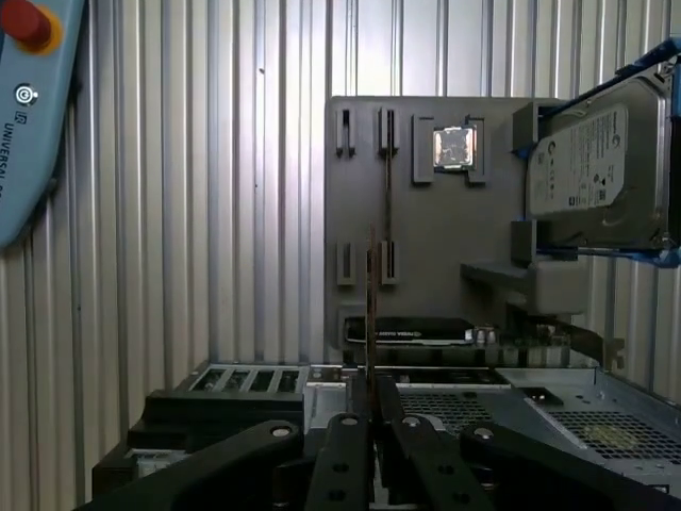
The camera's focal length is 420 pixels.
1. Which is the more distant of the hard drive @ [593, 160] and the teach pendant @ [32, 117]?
teach pendant
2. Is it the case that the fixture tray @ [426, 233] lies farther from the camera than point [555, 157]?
yes
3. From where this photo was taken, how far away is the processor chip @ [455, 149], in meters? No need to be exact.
0.35
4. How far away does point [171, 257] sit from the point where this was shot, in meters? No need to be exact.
0.36
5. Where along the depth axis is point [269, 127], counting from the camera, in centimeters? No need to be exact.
36
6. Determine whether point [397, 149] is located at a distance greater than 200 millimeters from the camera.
yes
